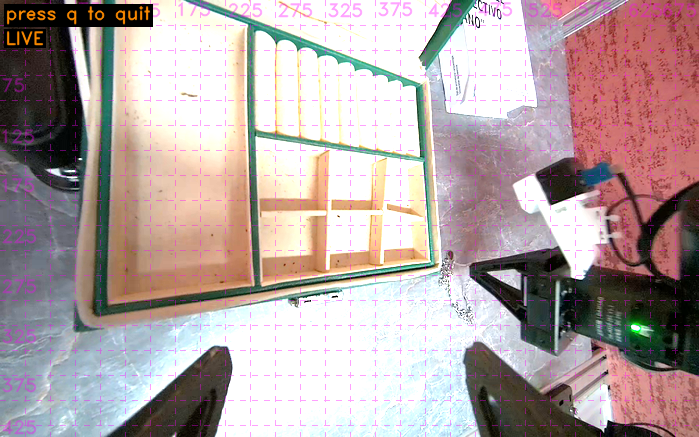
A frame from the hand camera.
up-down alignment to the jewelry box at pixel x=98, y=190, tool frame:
up: 49 mm
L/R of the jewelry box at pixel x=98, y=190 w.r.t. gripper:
left
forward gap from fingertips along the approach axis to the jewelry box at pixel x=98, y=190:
40 mm
